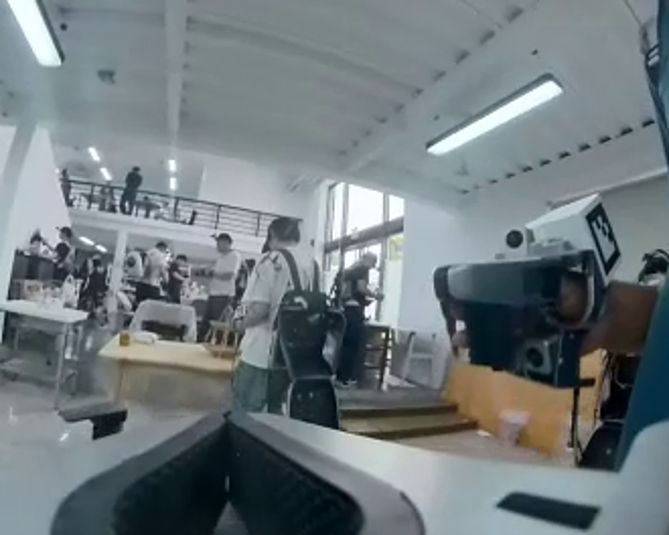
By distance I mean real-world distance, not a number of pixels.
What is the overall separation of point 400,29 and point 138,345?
262.1cm

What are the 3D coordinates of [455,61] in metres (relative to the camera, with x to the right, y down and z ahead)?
(0.944, -1.407, 2.017)

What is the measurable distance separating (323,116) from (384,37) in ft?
3.354

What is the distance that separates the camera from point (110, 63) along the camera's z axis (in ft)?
5.543

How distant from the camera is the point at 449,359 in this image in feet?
13.575

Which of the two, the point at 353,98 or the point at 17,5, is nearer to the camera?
the point at 17,5

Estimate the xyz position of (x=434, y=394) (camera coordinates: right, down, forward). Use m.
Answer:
(1.352, 1.597, 3.993)

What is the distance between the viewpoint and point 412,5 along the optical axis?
1.558 m

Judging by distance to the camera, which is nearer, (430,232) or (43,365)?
(43,365)

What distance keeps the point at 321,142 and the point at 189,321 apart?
2450mm

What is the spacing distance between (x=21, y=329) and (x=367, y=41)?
12.181 feet

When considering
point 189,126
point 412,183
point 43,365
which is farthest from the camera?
point 412,183

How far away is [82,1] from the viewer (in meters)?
1.082

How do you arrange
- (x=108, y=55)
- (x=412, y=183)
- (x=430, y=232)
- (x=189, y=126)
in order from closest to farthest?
(x=108, y=55) → (x=189, y=126) → (x=412, y=183) → (x=430, y=232)

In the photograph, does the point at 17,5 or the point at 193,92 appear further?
the point at 193,92

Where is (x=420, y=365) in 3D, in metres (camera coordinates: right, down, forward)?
(1.213, 1.319, 4.304)

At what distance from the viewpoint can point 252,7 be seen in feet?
4.880

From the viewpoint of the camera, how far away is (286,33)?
5.699 feet

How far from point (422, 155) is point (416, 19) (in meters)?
1.800

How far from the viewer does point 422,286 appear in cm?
488.9

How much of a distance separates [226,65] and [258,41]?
14.50 inches

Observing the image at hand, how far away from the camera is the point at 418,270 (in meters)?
5.016

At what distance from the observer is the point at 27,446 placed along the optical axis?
1.051 m
